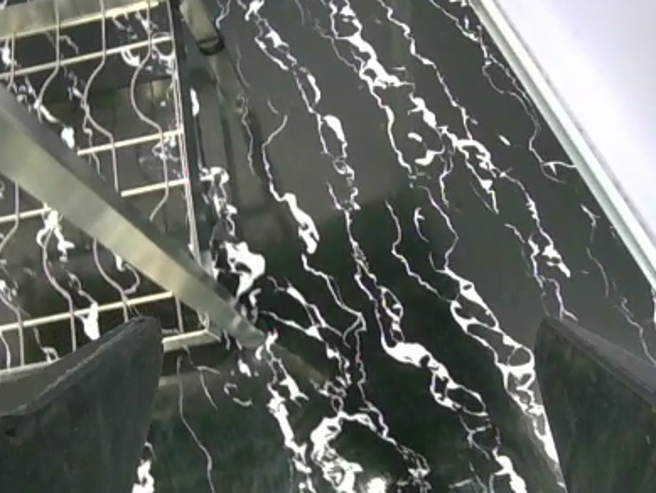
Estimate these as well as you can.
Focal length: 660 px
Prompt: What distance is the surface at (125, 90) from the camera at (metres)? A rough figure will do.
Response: About 0.57 metres.

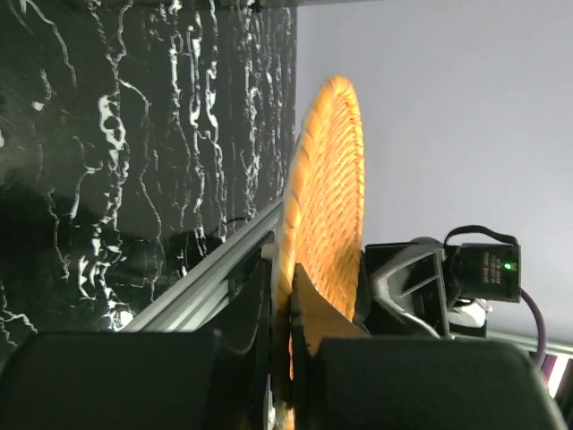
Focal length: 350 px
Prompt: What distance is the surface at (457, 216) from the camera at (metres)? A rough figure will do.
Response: About 0.80 metres.

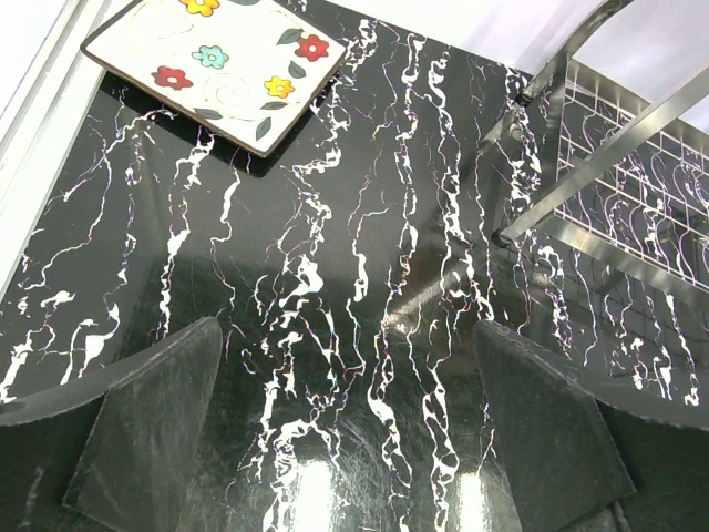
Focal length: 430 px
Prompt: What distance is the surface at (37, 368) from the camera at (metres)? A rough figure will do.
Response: About 0.32 metres.

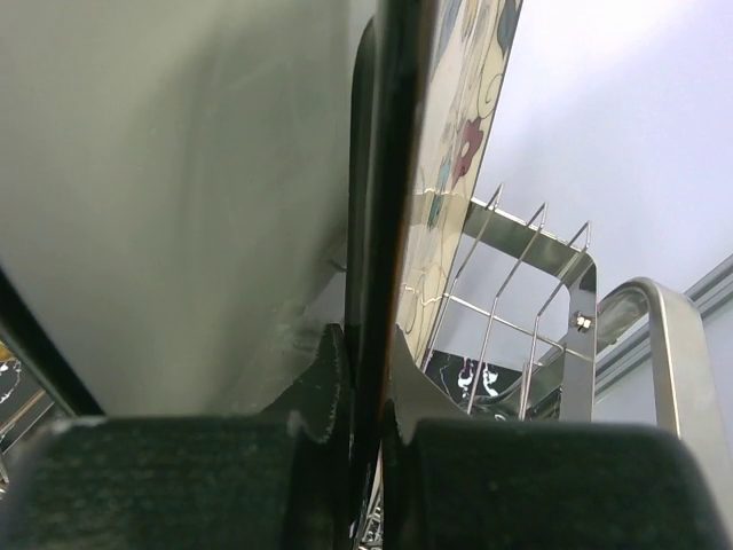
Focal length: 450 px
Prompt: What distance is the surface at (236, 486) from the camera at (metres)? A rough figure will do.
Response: About 0.03 metres.

